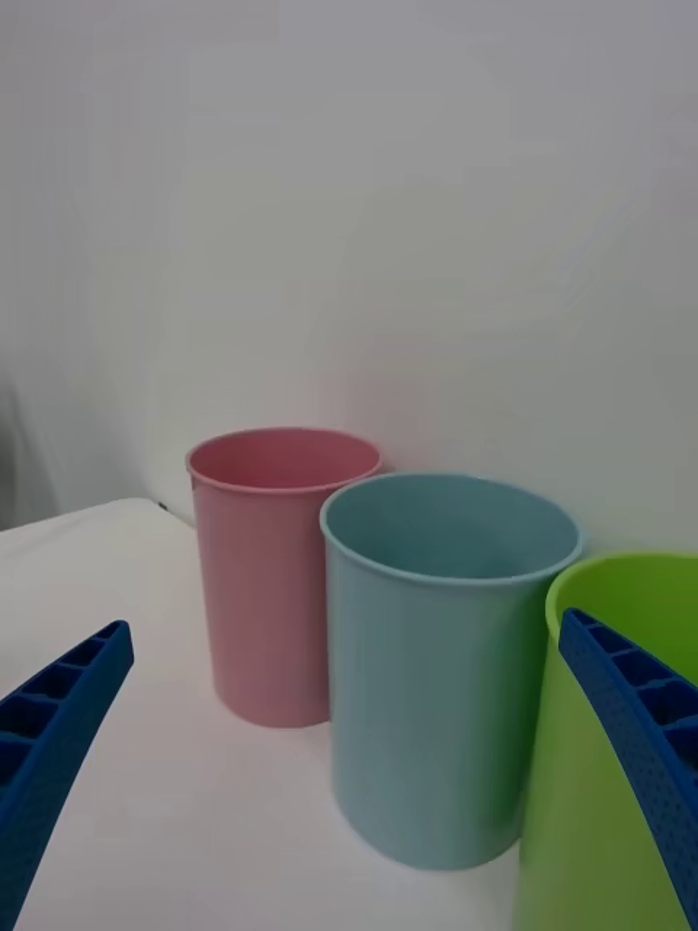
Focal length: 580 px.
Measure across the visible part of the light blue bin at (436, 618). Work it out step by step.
Actual span ~ 26.5 cm
Edges: (451, 474), (451, 867)
Span in pixels = 867 - 474 = 393 px
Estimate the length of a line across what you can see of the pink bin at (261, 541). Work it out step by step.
Actual span ~ 25.9 cm
Edges: (232, 709), (291, 428)
Span in pixels = sqrt((291 - 232)**2 + (709 - 428)**2) = 287 px
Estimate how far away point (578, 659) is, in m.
0.131
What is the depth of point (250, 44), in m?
0.524
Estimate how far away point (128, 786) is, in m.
0.431
